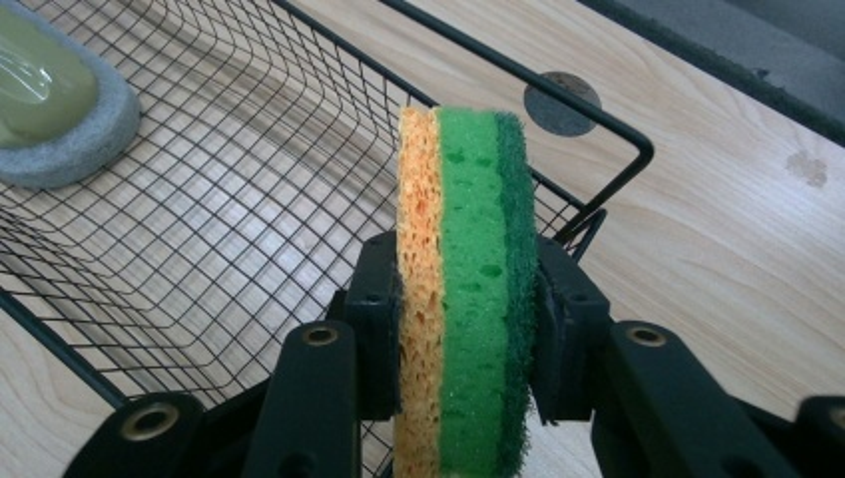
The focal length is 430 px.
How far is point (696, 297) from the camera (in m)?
0.228
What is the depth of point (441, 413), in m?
0.080
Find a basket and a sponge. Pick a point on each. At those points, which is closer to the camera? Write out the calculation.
Basket: at (172, 259), depth: about 21.6 cm
Sponge: at (465, 226), depth: about 8.3 cm
Comparison: 8.3 < 21.6
Closer: sponge
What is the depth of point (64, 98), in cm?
20.5
